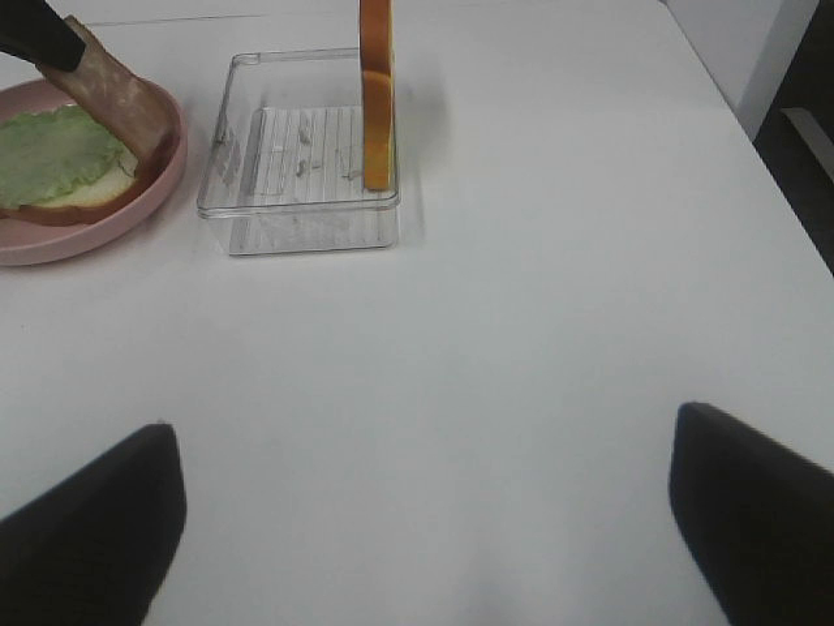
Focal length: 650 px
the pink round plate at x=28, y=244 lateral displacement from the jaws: left: 24.9 cm
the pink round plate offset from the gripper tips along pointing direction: 31.8 cm
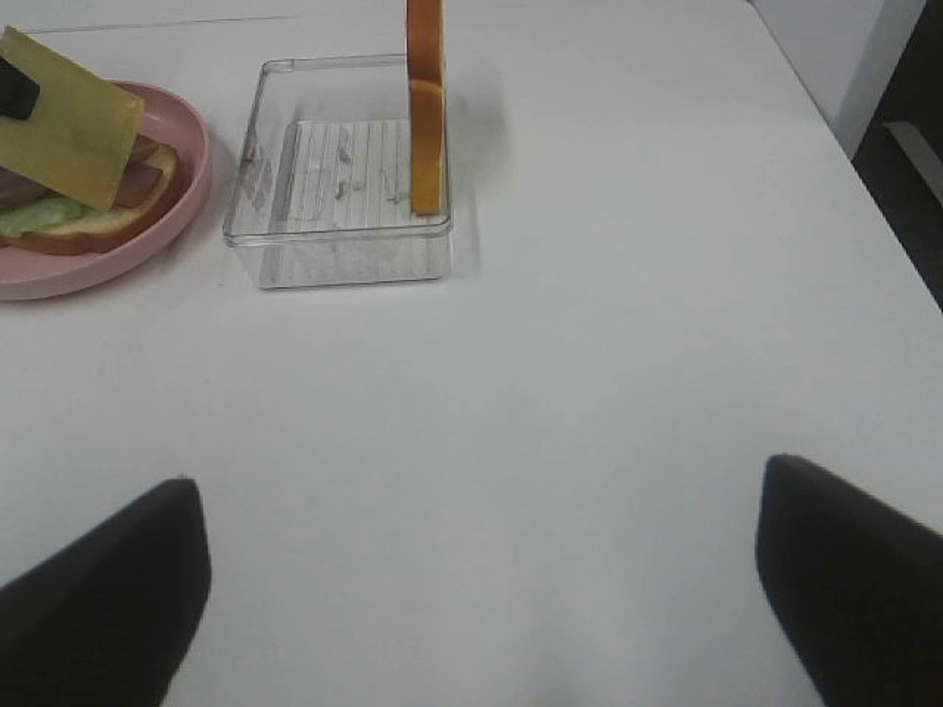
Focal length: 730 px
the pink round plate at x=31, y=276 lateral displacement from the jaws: left: 24.9 cm
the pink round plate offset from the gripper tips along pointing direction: 31.9 cm
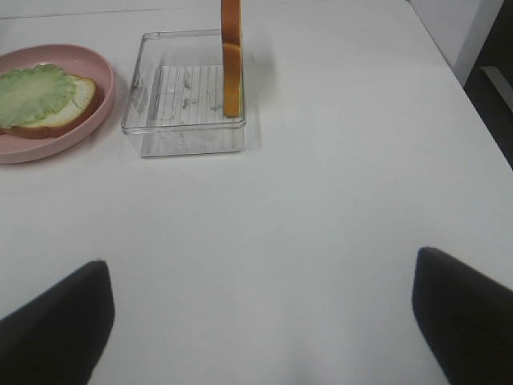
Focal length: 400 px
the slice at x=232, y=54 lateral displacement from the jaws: left: 1.8 cm
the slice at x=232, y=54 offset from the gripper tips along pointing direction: 34.4 cm
